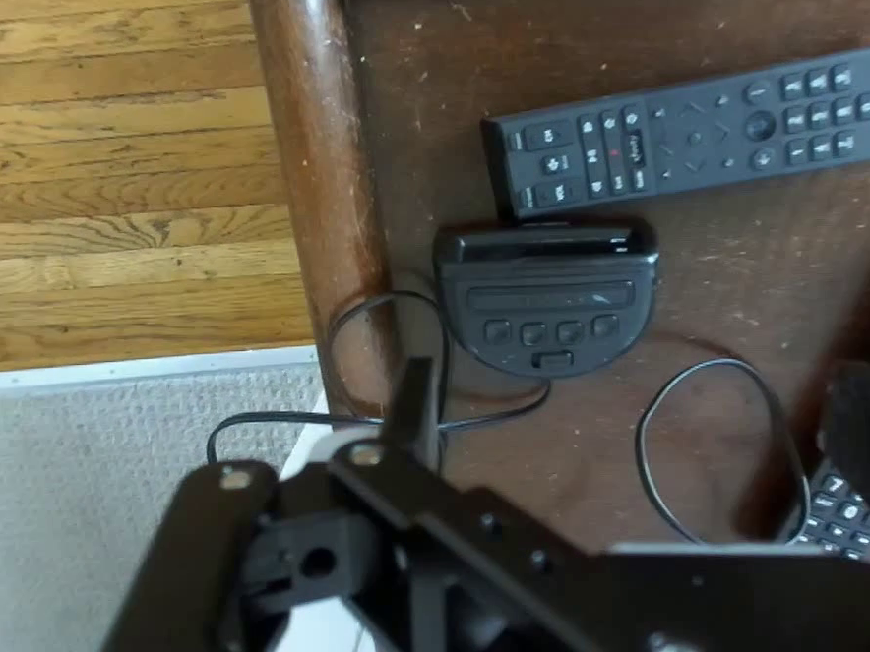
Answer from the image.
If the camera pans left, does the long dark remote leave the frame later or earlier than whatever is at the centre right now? earlier
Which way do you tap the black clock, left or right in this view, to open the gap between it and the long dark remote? left
